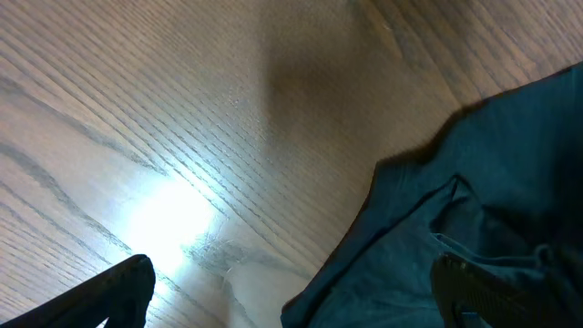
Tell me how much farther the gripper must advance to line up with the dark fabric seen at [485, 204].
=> Approximately 0.143 meters
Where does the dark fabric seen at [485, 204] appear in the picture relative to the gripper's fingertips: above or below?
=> Above
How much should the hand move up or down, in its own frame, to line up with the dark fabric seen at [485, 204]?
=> 0.071 meters down
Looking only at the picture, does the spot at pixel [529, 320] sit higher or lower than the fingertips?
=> Lower
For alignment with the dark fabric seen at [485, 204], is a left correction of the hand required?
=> No
